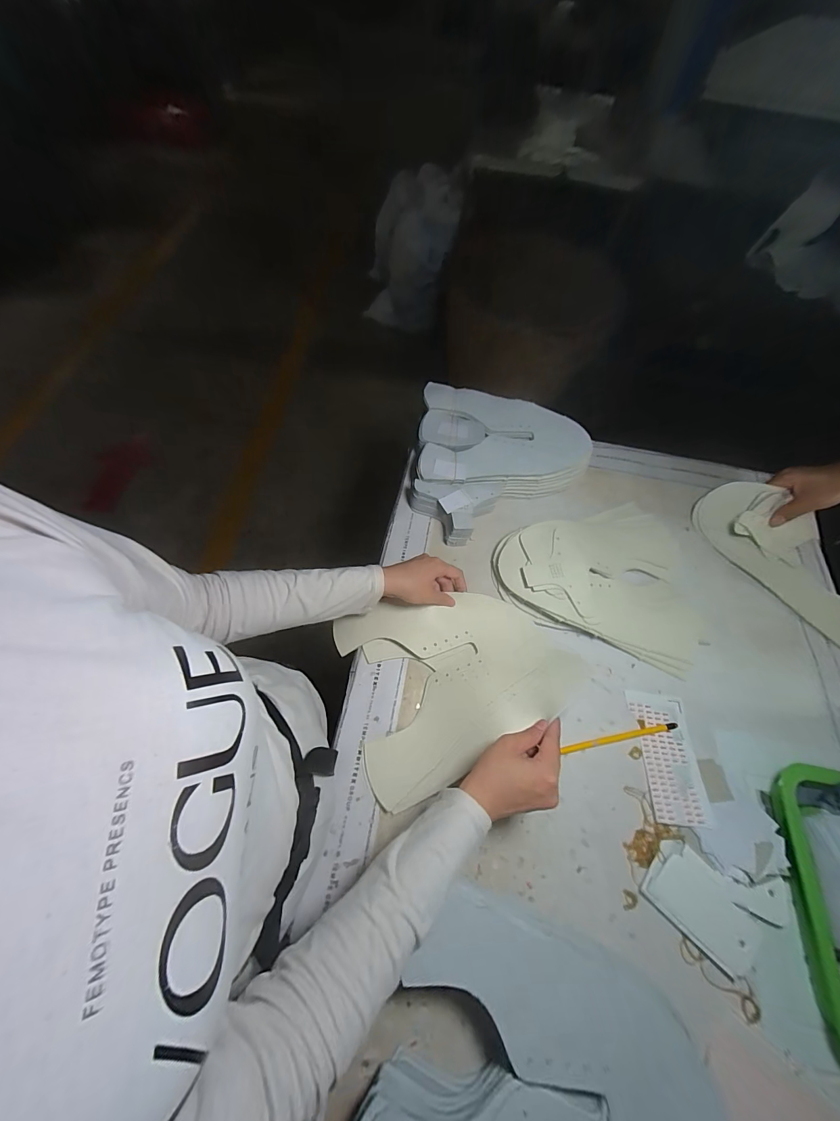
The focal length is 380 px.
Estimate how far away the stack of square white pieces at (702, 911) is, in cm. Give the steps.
Opposite edges: (652, 860), (756, 958)
Actual size ≈ 15.1 cm
Size in pixels = sqrt((756 - 652)^2 + (958 - 860)^2) = 143 px
Distance = focal length * actual size / size in pixels = 380 * 15.1 / 143 = 40.1 cm
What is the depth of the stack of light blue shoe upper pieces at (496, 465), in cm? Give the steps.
Opposite edges: (411, 461), (590, 461)
Actual size ≈ 30.0 cm
Size in pixels = 590 - 411 = 179 px
Distance = focal length * actual size / size in pixels = 380 * 30.0 / 179 = 63.7 cm
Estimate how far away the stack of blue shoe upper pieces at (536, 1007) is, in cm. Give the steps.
Opposite edges: (356, 1118), (728, 1118)
Actual size ≈ 32.6 cm
Size in pixels = 728 - 356 = 372 px
Distance = focal length * actual size / size in pixels = 380 * 32.6 / 372 = 33.3 cm
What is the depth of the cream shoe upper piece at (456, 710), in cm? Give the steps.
Opposite edges: (363, 757), (580, 668)
Actual size ≈ 30.7 cm
Size in pixels = sqrt((580 - 363)^2 + (757 - 668)^2) = 235 px
Distance = focal length * actual size / size in pixels = 380 * 30.7 / 235 = 49.6 cm
